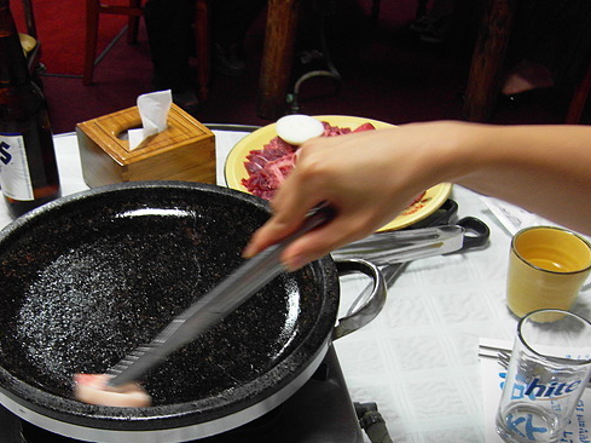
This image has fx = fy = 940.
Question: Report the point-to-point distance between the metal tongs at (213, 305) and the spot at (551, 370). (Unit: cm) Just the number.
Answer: 31.9

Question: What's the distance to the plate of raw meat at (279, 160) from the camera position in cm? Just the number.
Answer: 114.3

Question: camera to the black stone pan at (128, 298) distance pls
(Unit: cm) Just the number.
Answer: 88.0

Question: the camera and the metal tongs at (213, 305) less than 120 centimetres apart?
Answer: yep

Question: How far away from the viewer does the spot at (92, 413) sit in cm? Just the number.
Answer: 71.8

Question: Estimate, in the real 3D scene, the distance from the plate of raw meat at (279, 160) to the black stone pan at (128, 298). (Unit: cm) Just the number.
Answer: 35.9

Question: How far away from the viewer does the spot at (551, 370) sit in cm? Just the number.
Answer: 83.4

